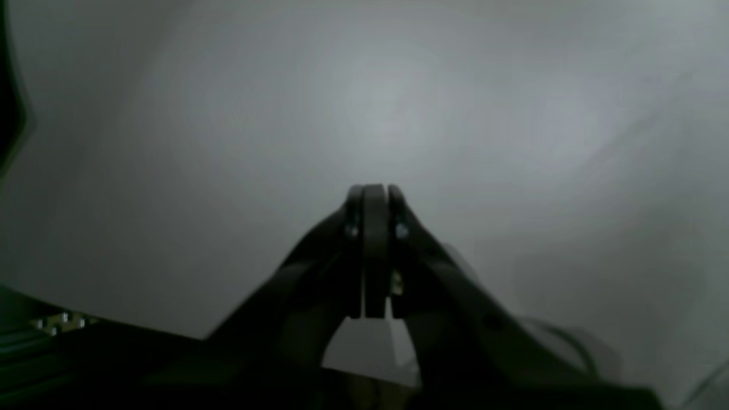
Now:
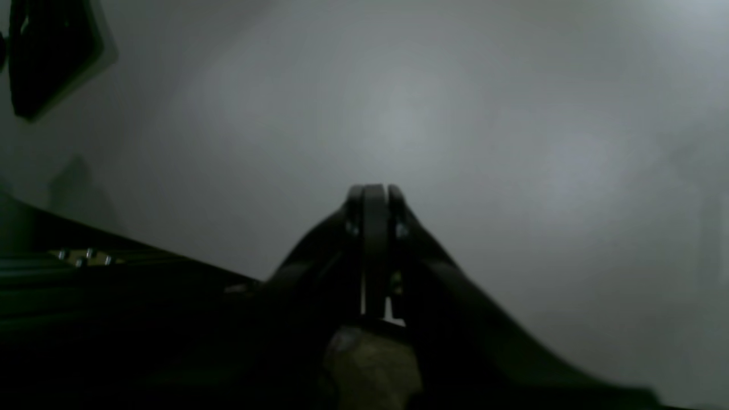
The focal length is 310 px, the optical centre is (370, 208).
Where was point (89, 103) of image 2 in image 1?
[27, 174]
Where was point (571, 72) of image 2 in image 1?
[485, 69]
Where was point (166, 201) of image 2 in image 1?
[107, 266]
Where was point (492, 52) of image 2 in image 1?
[400, 59]
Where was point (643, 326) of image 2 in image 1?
[598, 348]
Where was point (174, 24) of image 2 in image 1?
[89, 81]
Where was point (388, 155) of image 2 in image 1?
[309, 189]
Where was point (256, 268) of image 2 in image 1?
[201, 325]
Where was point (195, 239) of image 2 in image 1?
[139, 302]
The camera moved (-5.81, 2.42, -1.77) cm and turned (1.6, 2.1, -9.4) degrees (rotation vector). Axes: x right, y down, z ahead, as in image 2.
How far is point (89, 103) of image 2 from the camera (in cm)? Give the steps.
In image 1: (27, 174)
Lens distortion: too large to triangulate
Depth ≈ 30.6 cm
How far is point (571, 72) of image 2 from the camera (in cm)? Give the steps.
In image 1: (485, 69)
Lens distortion: small
With the camera's turn undone = (485, 69) rotated by (-1.6, -2.1, 9.4) degrees = (491, 100)
Shift in x = 491 − 571 = -80 px
Pixels from centre = 491 − 370 = 121 px
Depth = (focal length × move right − pixels from centre × move ahead) ÷ shift = (310 × (-5.81) − 121 × (-1.77)) ÷ (-80) = (-1801.1 − (-214.17)) ÷ (-80) = -1586.93 ÷ (-80) = 19.8 cm
